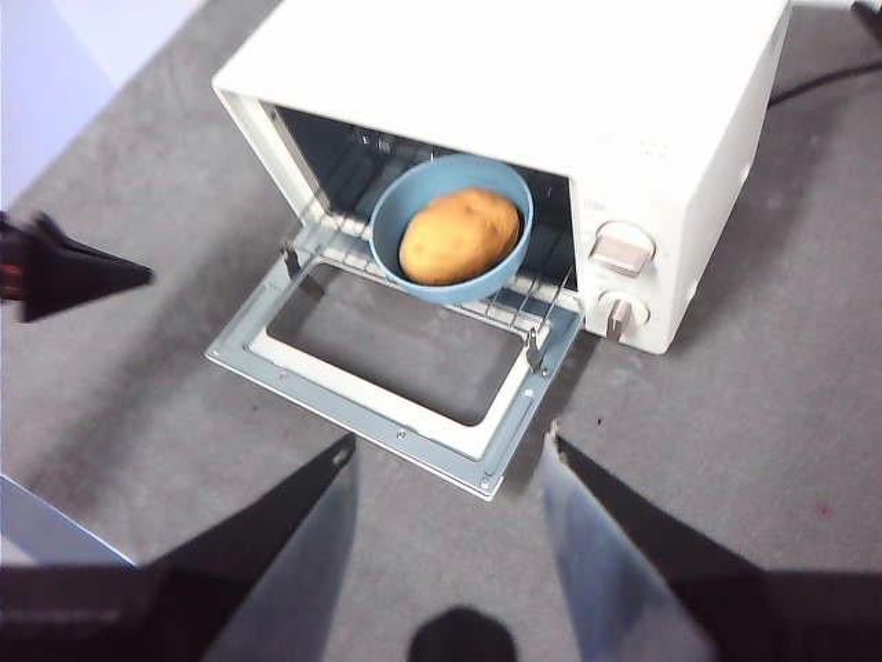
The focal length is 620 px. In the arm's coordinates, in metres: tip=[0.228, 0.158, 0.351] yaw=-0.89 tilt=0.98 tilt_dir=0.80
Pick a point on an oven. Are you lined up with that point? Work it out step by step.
Oven: pixel (551, 69)
Spot straight below the gripper: (535, 656)
Gap right in the picture ≈ 0.042 m
Gap up in the picture ≈ 0.303 m
Picture right, in the arm's axes = (cos(yaw), sin(yaw)) = (cos(-0.89), sin(-0.89)) = (0.629, -0.777)
Picture up, in the arm's axes = (-sin(yaw), cos(yaw)) = (0.777, 0.629)
Move = gap right × picture right + gap up × picture up = 0.042 × (0.629, -0.777) + 0.303 × (0.777, 0.629) = (0.262, 0.158) m
Target = tip + move = (0.228, 0.158) + (0.262, 0.158) = (0.490, 0.316) m
Distance to move = √(0.262² + 0.158²) = 0.306 m
Lined up (within 0.02 m)? 0.306 ≥ 0.02, so no
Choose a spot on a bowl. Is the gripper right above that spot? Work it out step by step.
Bowl: pixel (389, 226)
Spot straight below the gripper: (535, 656)
Gap right in the picture ≈ -0.085 m
Gap up in the picture ≈ 0.276 m
Picture right, in the arm's axes = (cos(yaw), sin(yaw)) = (cos(-0.89), sin(-0.89)) = (0.629, -0.777)
Picture up, in the arm's axes = (-sin(yaw), cos(yaw)) = (0.777, 0.629)
Move = gap right × picture right + gap up × picture up = -0.085 × (0.629, -0.777) + 0.276 × (0.777, 0.629) = (0.161, 0.240) m
Target = tip + move = (0.228, 0.158) + (0.161, 0.240) = (0.389, 0.398) m
Distance to move = √(0.161² + 0.240²) = 0.289 m
Lined up (within 0.02 m)? 0.289 ≥ 0.02, so no
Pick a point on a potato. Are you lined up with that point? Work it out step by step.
Potato: pixel (460, 235)
Spot straight below the gripper: (535, 656)
Gap right in the picture ≈ -0.027 m
Gap up in the picture ≈ 0.243 m
Picture right, in the arm's axes = (cos(yaw), sin(yaw)) = (cos(-0.89), sin(-0.89)) = (0.629, -0.777)
Picture up, in the arm's axes = (-sin(yaw), cos(yaw)) = (0.777, 0.629)
Move = gap right × picture right + gap up × picture up = -0.027 × (0.629, -0.777) + 0.243 × (0.777, 0.629) = (0.172, 0.174) m
Target = tip + move = (0.228, 0.158) + (0.172, 0.174) = (0.400, 0.332) m
Distance to move = √(0.172² + 0.174²) = 0.245 m
Lined up (within 0.02 m)? 0.245 ≥ 0.02, so no
